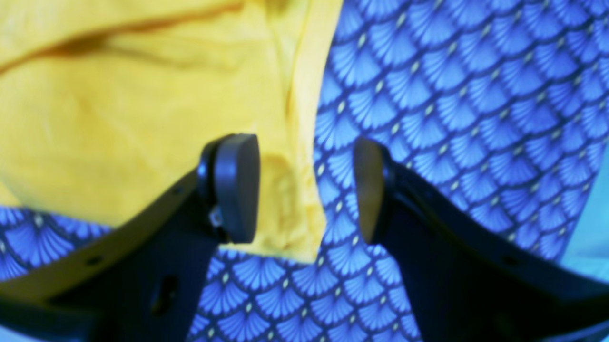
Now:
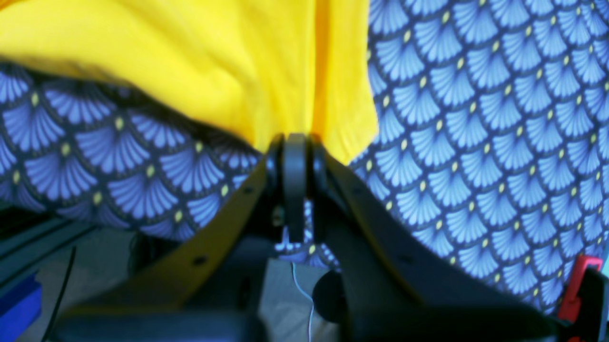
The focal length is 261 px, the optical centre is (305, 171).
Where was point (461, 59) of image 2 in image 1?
[337, 290]
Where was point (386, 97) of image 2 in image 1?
[269, 334]
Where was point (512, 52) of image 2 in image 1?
[384, 273]
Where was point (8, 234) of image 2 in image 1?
out of view
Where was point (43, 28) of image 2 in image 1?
out of view
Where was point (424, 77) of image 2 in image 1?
[303, 311]
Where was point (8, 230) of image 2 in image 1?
out of view
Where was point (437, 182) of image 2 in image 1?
out of view
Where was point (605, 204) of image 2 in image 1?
out of view
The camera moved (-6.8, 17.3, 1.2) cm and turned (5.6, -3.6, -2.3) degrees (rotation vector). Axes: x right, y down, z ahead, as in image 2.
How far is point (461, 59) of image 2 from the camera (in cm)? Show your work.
Match in image 1: (337, 290)
Lens distortion: small
Corrected for the turn = (337, 290) rotated by (-5.6, 3.6, 2.3) degrees = (350, 325)
Shift in y = 325 − 59 = 266 px
Pixels from centre = 325 − 171 = 154 px
Depth = (focal length × move down − pixels from centre × move ahead) / shift = (261 × 17.3 − 154 × 1.2) / 266 = (4515.3 − 184.8) / 266 = 4330.5 / 266 = 16.3 cm
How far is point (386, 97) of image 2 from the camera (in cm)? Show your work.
Match in image 1: (269, 334)
Lens distortion: small
Corrected for the turn = (269, 334) rotated by (-5.6, 3.6, 2.3) degrees = (276, 369)
Shift in y = 369 − 97 = 272 px
Pixels from centre = 369 − 171 = 198 px
Depth = (focal length × move down − pixels from centre × move ahead) / shift = (261 × 17.3 − 198 × 1.2) / 272 = (4515.3 − 237.6) / 272 = 4277.7 / 272 = 15.7 cm
